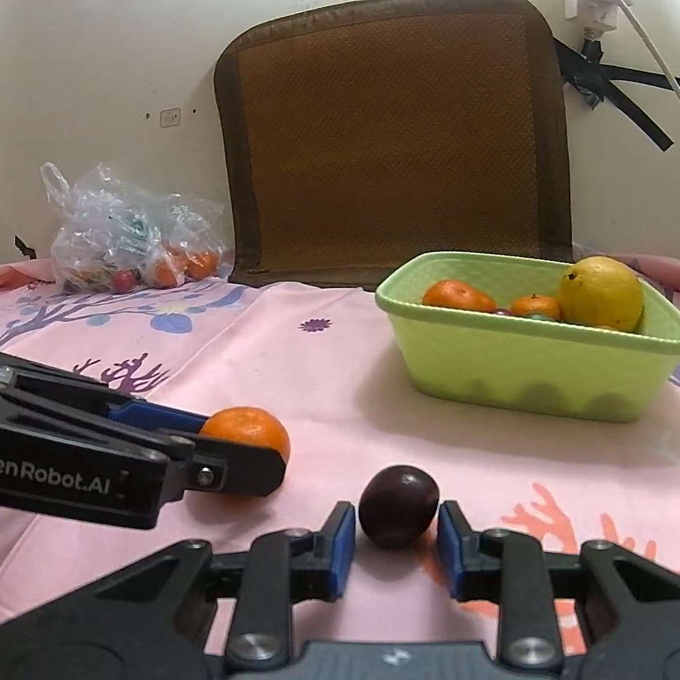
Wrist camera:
[INFO] the dark plum est. width: 2 cm.
[INFO] the green basket camera range: 21 cm.
[INFO] farther object (the yellow citrus | the brown cushion): The brown cushion.
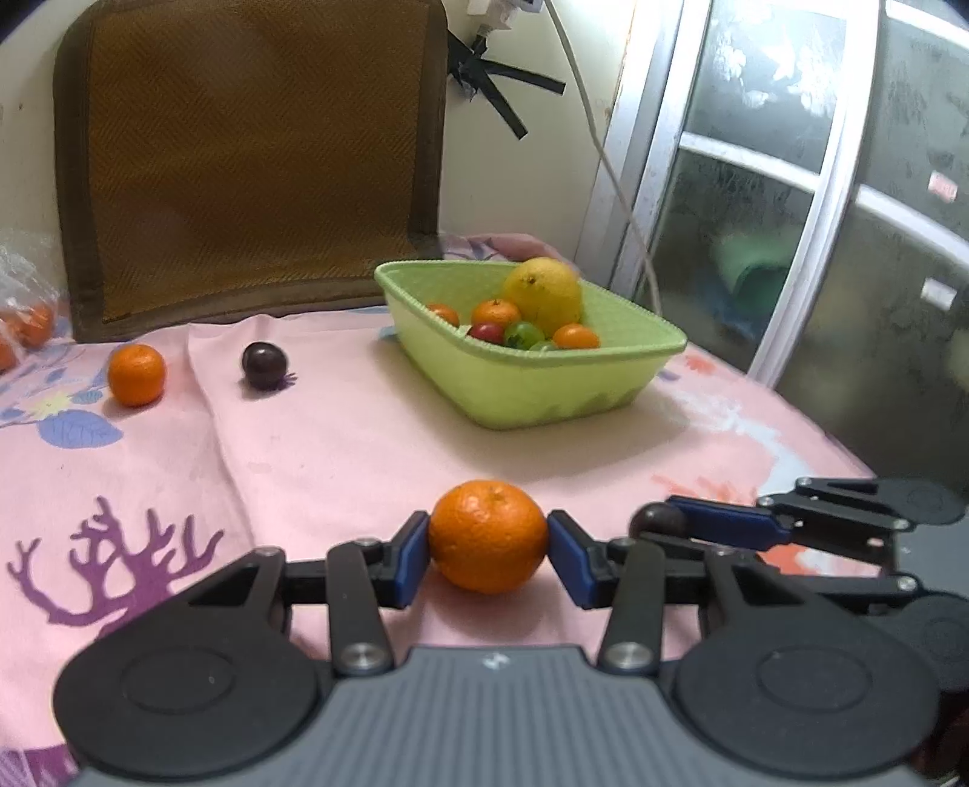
[INFO] the orange mandarin est. width: 4 cm.
[INFO] the green basket camera range: 22 cm.
